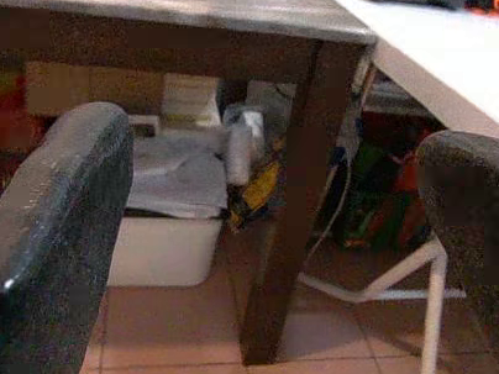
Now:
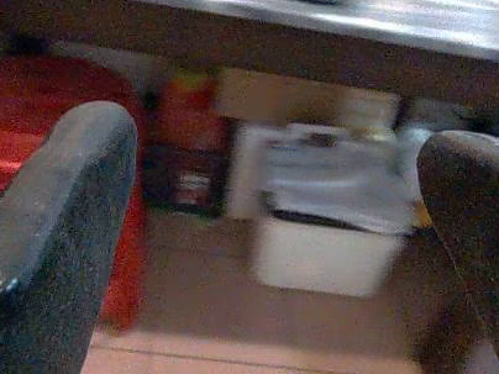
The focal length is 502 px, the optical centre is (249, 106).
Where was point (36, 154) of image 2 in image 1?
on the gripper
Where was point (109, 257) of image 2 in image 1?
on the gripper
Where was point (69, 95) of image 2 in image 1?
out of view
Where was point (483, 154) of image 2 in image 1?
on the gripper
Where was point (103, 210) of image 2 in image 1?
on the gripper
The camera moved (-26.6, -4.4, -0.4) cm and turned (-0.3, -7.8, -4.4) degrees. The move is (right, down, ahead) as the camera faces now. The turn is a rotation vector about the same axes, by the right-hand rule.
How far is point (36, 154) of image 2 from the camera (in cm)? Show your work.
Match in image 1: it moves with the camera, so can't triangulate
Depth by eye ≈ 7.8 cm
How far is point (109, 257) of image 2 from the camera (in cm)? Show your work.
Match in image 1: it moves with the camera, so can't triangulate
Depth by eye ≈ 8.8 cm
